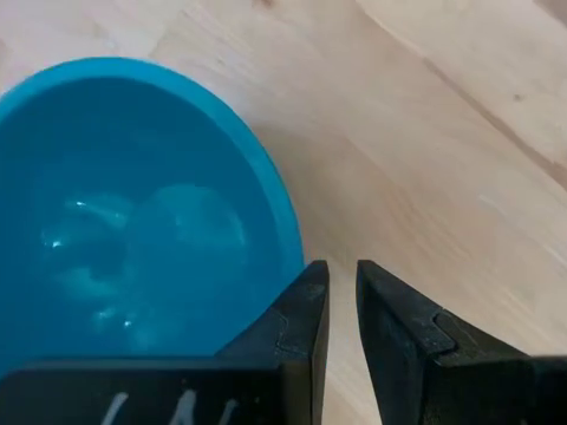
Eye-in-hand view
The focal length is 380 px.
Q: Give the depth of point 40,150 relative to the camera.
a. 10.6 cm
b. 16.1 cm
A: b
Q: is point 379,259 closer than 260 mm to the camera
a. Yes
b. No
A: a
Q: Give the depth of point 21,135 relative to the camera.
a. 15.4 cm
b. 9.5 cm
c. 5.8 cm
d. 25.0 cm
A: a
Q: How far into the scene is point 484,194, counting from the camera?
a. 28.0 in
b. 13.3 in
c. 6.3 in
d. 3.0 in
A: c
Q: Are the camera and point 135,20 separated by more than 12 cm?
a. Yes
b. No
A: a
